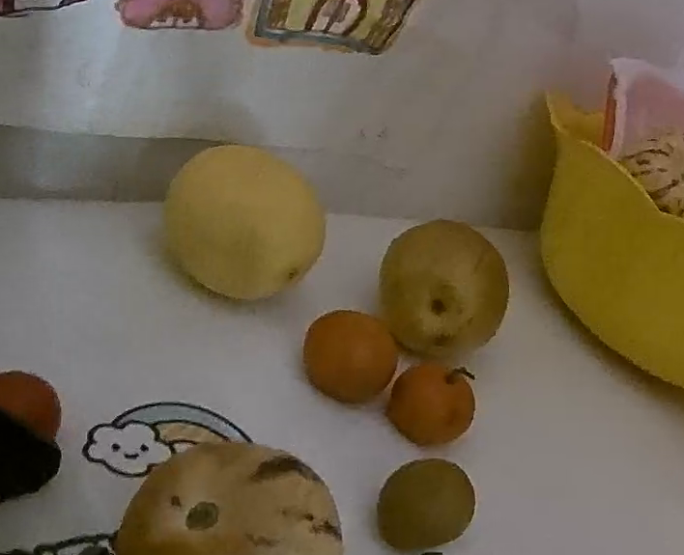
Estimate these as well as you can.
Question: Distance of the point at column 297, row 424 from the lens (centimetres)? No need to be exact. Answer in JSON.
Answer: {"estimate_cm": 23}

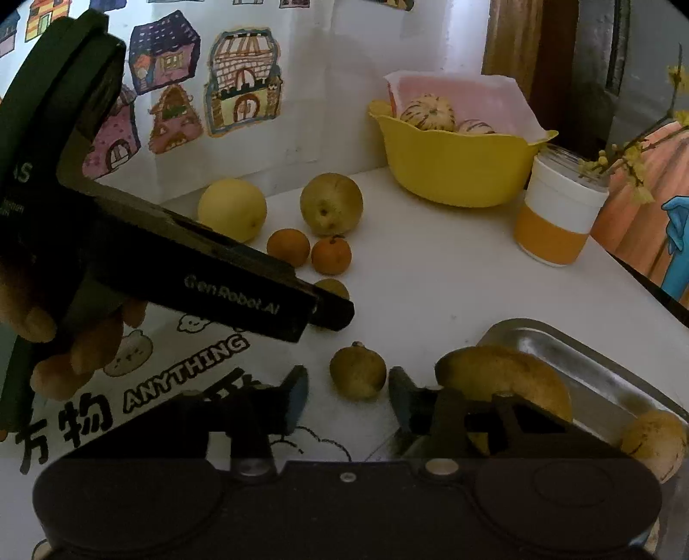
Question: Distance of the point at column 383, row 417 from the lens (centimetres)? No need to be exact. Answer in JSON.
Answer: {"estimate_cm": 16}

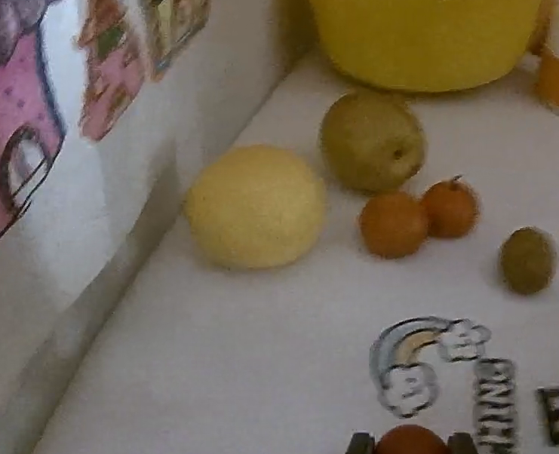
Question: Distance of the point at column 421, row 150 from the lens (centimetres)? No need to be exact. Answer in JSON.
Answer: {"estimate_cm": 28}

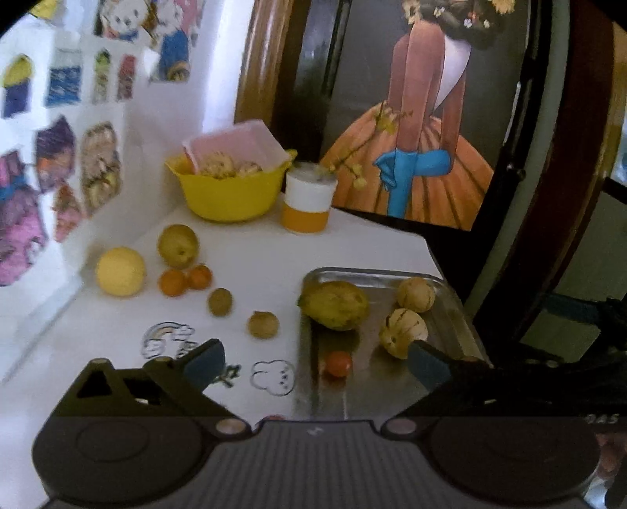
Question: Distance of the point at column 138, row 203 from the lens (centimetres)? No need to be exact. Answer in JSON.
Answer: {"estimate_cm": 36}

